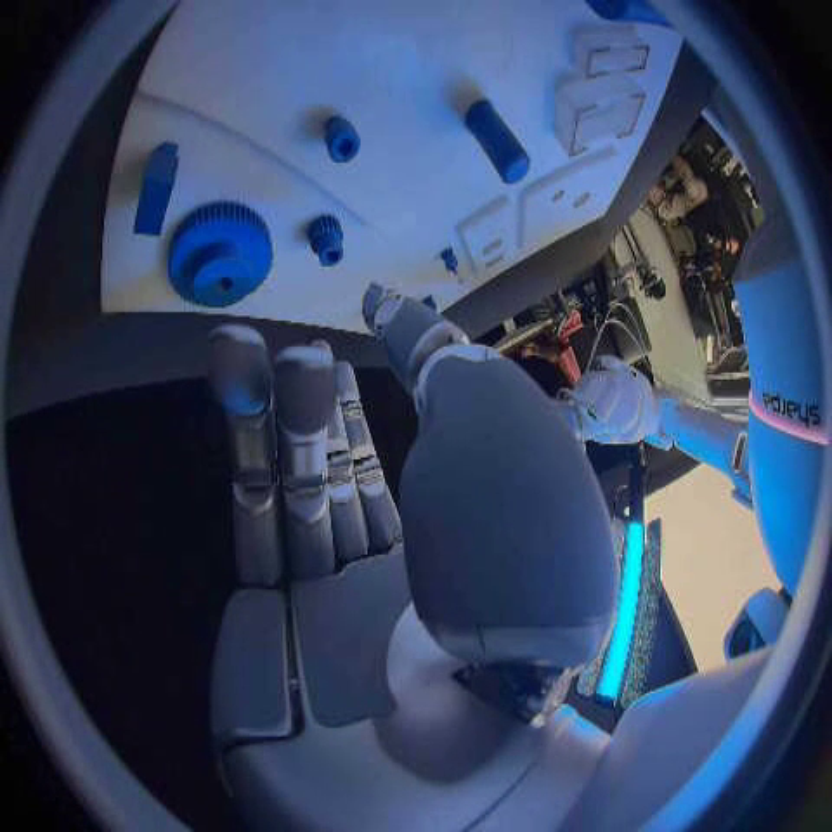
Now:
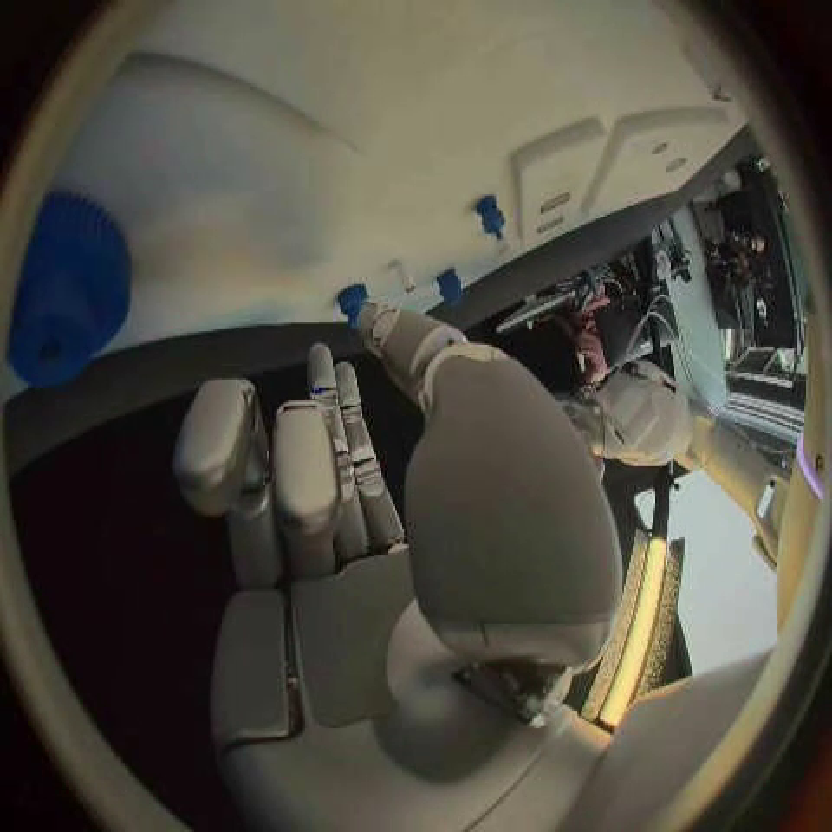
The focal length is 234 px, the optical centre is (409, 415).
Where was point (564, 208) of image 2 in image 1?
[501, 250]
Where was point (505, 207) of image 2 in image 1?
[458, 254]
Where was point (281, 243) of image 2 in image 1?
[334, 275]
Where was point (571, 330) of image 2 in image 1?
[550, 355]
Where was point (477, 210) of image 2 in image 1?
[442, 257]
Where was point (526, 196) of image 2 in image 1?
[470, 247]
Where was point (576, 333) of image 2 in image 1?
[554, 358]
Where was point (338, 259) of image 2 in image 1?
[360, 287]
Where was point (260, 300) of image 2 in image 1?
[312, 308]
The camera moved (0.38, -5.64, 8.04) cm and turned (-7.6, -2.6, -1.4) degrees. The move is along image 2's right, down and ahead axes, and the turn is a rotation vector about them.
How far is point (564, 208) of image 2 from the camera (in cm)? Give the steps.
Match in image 1: (501, 250)
Lens distortion: too large to triangulate
Depth by eye ≈ 12.9 cm
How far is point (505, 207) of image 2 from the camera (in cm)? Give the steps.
Match in image 1: (458, 254)
Lens distortion: too large to triangulate
Depth by eye ≈ 12.5 cm
